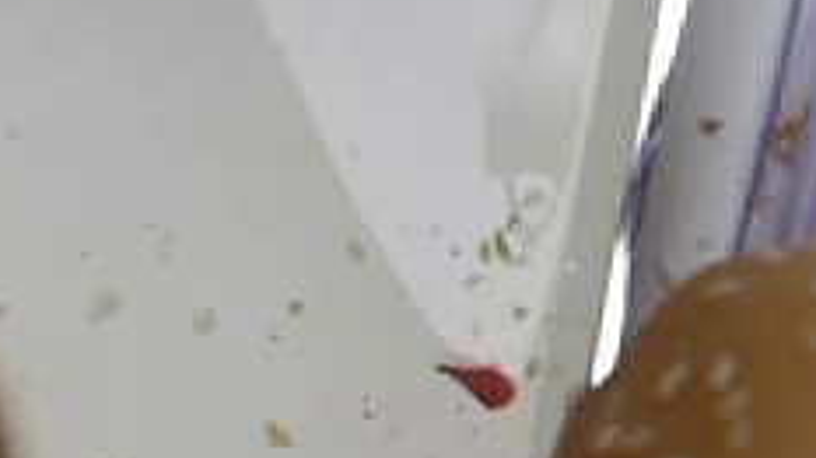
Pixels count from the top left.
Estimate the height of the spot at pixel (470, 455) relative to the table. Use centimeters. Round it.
Its height is 0 cm.

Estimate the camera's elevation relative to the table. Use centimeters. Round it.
It's 22 cm up.

